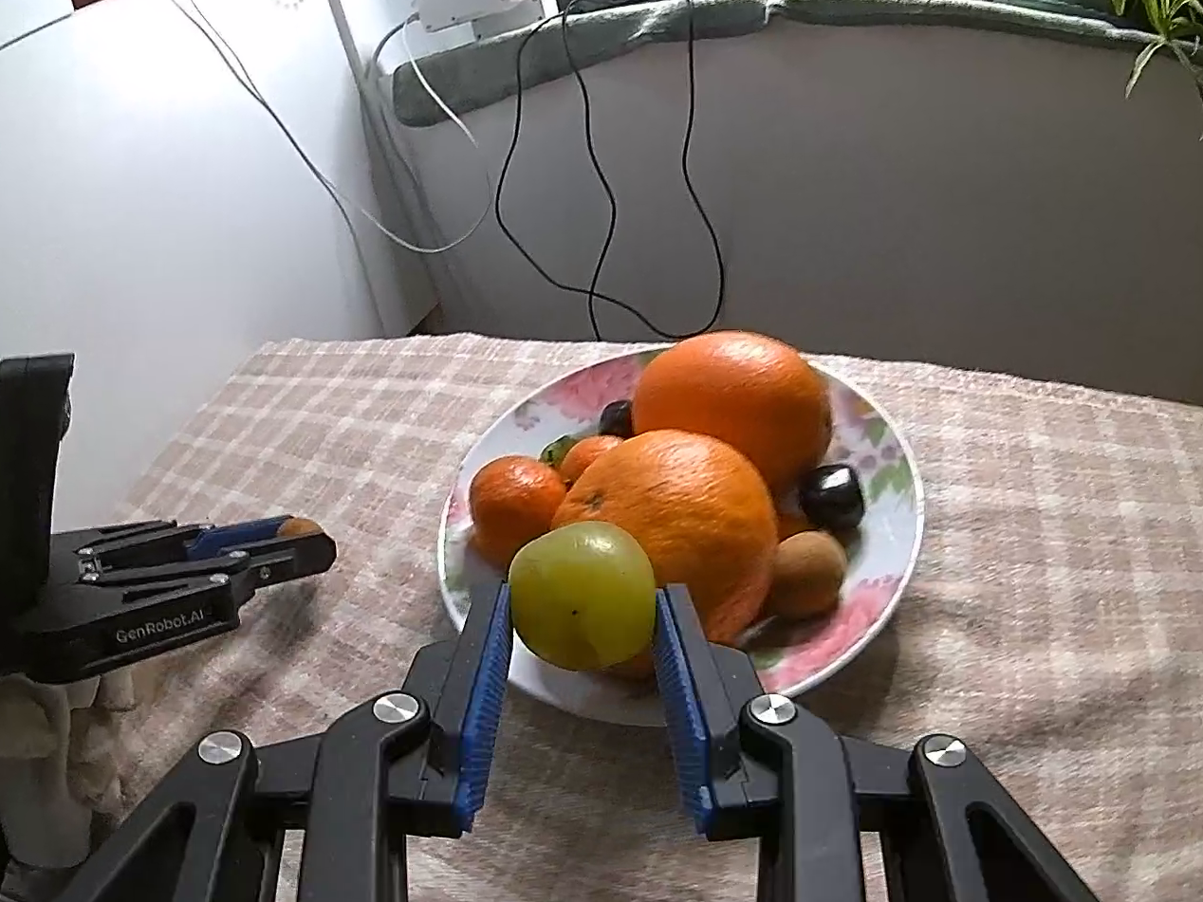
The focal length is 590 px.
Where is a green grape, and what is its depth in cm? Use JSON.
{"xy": [582, 596], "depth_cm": 10.9}
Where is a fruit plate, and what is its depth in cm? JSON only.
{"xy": [894, 515], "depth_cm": 17.6}
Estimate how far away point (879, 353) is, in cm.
56.0
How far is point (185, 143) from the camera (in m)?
0.393
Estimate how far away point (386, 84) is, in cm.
55.7
